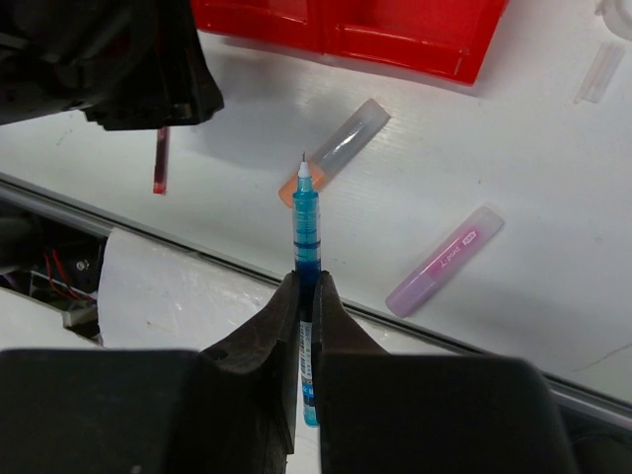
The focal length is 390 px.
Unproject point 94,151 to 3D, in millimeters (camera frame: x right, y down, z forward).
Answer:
(-251, -90, 418)

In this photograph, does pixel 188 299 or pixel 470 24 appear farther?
pixel 188 299

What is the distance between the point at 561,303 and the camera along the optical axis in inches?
12.40

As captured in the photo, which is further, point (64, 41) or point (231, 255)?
point (231, 255)

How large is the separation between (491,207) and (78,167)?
1.407 feet

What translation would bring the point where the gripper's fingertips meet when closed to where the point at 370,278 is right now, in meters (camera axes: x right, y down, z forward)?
(0.048, 0.022, 0.206)

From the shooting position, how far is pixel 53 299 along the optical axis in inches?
18.53

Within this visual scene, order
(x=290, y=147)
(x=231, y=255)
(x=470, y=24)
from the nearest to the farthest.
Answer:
(x=470, y=24)
(x=290, y=147)
(x=231, y=255)

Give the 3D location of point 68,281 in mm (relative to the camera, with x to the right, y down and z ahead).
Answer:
(-297, 55, 445)

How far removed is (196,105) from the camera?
270 millimetres

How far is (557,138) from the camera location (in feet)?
0.98

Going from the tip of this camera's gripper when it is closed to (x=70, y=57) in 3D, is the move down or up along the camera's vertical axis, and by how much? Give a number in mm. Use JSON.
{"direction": "up", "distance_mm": 95}

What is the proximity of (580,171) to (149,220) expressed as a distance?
403 millimetres

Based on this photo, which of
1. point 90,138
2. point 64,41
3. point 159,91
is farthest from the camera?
point 90,138

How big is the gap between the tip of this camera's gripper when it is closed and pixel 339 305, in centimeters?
4.2

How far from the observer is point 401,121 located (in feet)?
1.08

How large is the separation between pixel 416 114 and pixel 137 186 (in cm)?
29.3

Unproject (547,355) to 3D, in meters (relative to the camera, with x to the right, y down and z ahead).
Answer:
(0.188, 0.102, 0.323)

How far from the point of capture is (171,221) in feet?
1.33

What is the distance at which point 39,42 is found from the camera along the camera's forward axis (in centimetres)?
15.2

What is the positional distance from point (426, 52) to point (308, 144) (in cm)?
12.5

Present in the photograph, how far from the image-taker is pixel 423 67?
0.951 feet

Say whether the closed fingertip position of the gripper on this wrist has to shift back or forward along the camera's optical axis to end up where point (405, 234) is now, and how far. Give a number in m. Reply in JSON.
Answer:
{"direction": "forward", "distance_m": 0.192}

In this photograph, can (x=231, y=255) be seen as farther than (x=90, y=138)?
No

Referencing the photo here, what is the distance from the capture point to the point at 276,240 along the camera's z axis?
37.5cm

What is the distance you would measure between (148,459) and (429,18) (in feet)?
1.16

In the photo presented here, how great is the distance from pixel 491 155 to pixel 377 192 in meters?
0.10
